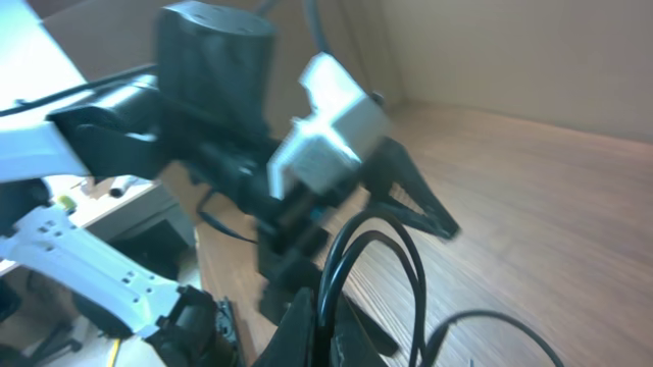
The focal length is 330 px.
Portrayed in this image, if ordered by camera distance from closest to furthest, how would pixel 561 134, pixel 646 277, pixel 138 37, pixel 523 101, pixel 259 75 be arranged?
pixel 259 75 → pixel 646 277 → pixel 561 134 → pixel 523 101 → pixel 138 37

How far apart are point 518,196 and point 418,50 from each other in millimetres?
534

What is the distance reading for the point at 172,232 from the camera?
214.2 centimetres

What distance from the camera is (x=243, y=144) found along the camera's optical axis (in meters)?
0.231

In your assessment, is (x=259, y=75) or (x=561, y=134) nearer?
(x=259, y=75)

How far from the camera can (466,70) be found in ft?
2.658

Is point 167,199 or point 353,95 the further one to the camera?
point 167,199

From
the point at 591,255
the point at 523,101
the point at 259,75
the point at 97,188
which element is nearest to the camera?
the point at 259,75

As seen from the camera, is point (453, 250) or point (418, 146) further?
point (418, 146)

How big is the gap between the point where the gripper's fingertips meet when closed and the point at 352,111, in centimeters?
9.3

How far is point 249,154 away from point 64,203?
2172 mm

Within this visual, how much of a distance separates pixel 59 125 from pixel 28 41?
2.039 meters

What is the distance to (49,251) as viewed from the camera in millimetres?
359

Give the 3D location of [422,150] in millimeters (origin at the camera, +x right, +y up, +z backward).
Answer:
(243, 79, -805)

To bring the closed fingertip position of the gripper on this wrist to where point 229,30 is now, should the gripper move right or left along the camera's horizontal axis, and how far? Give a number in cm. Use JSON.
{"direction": "left", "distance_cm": 5.4}

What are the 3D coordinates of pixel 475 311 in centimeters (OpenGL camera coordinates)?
(20.3, -17.1, -43.6)

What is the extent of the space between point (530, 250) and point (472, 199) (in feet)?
0.486

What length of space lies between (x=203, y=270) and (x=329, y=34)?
0.723 m

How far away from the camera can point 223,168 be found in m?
0.225

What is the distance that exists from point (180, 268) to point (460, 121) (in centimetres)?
200.7

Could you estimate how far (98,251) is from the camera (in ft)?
1.284

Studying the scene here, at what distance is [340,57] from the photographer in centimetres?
98.4

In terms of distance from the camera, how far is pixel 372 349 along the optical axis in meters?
0.061

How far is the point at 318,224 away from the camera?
225 millimetres

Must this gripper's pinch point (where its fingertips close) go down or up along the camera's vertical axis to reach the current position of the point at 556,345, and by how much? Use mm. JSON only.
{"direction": "down", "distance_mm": 148}

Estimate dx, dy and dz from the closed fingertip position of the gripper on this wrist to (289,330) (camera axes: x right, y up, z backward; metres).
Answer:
(-0.007, 0.005, 0.028)

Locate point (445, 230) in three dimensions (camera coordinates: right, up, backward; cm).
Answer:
(8.7, -3.4, -23.4)
